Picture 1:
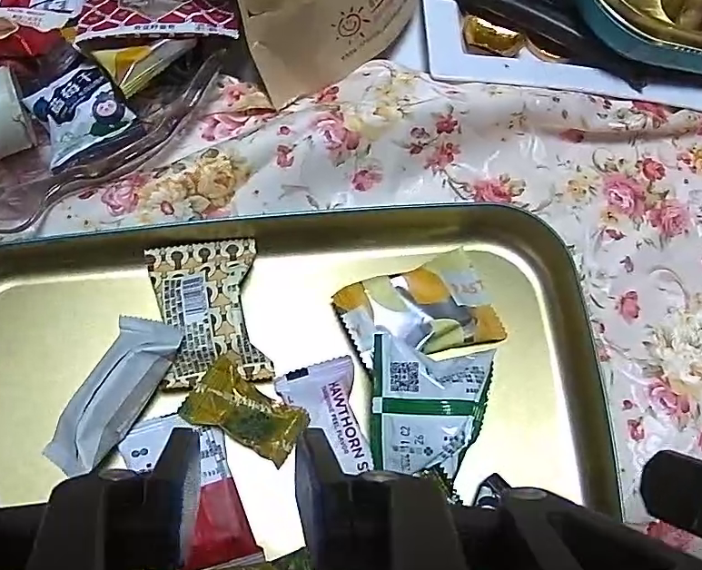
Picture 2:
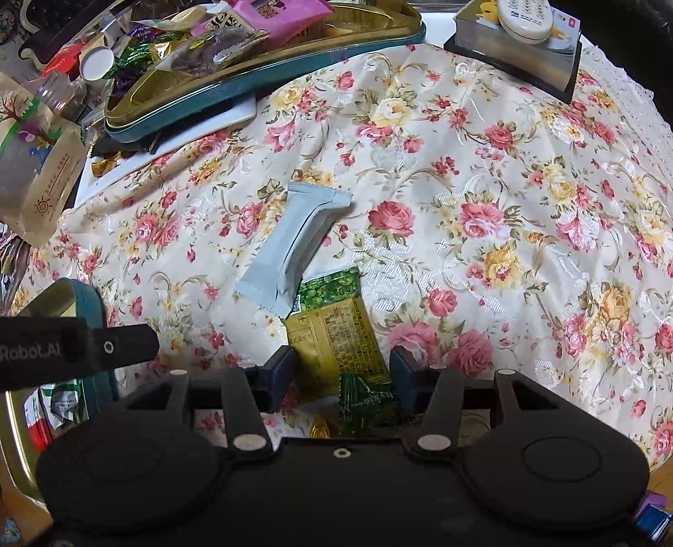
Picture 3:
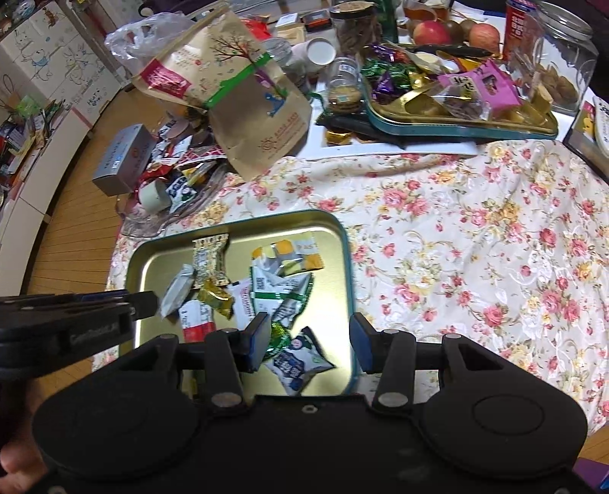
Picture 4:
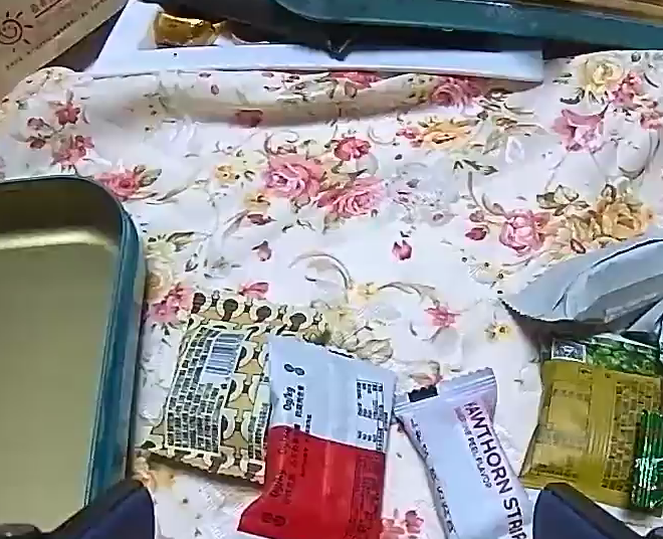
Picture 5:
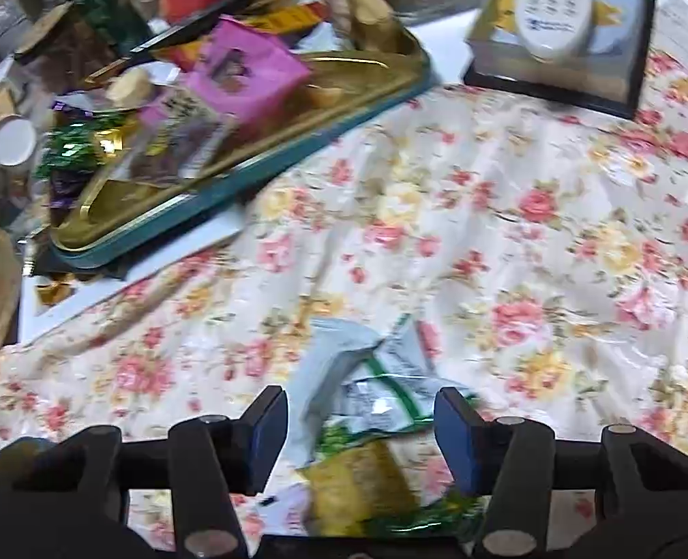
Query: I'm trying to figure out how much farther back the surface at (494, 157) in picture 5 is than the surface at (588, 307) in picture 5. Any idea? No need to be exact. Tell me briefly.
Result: 6 cm.
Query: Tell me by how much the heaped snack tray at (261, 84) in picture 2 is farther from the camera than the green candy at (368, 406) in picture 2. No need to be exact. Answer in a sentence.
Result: It's 6 cm farther away.
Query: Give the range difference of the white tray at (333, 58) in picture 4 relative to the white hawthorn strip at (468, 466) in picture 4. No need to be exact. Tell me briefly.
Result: 12 cm behind.
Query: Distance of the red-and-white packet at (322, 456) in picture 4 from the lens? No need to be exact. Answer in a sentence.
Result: It's about 23 cm away.
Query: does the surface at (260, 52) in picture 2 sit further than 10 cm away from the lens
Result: yep
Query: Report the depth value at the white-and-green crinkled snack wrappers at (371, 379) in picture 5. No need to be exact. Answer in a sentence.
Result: I'd estimate 23 cm.
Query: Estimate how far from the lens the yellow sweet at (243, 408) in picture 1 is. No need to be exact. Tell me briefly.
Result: 28 cm or so.
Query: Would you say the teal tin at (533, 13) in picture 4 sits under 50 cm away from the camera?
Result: yep
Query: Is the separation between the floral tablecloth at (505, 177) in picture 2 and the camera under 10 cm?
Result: nope
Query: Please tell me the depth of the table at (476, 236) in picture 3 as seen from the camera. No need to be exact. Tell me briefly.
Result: About 28 cm from the camera.
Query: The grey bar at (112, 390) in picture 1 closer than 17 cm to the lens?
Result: nope
